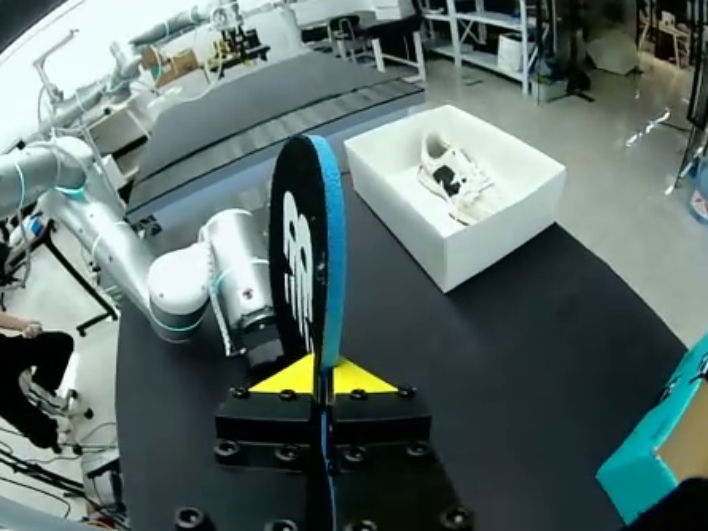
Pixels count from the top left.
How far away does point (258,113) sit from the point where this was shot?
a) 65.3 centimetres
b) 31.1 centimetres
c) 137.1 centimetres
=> c
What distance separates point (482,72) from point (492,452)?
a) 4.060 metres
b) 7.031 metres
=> a
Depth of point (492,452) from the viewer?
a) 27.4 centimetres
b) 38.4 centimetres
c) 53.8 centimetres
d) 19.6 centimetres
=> b
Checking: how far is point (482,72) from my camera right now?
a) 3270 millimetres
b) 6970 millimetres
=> a
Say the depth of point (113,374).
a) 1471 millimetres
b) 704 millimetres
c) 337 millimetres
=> a
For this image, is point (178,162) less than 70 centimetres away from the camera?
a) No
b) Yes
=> a
